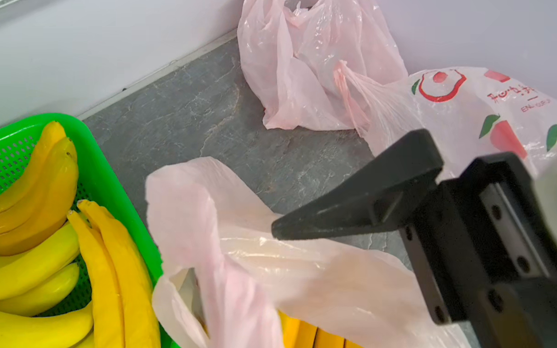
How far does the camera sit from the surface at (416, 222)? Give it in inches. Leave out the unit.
5.6
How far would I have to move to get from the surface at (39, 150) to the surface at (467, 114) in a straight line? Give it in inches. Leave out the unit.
22.2
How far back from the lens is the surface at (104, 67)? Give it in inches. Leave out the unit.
20.8
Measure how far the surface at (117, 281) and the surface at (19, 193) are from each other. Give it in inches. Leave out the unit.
8.6
